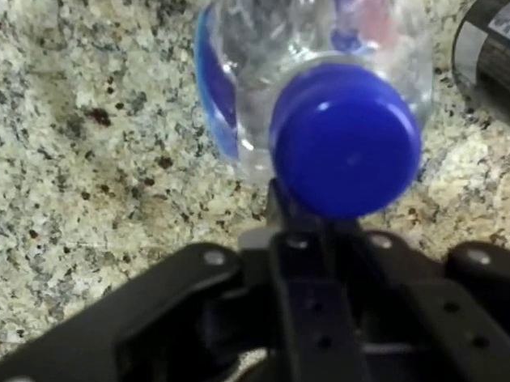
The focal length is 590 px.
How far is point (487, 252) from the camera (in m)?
0.12
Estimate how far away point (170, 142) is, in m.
0.32
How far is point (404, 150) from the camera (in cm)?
12.5
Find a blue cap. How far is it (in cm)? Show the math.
Pixel: (344, 126)
Edges: (290, 193), (393, 90)
Apparent size = sqrt((393 - 290)^2 + (193 - 90)^2) = 146 px
Actual size ≈ 3.1 cm
Distance = focal length * actual size / apparent size = 590 * 3.1 / 146 = 12.5 cm
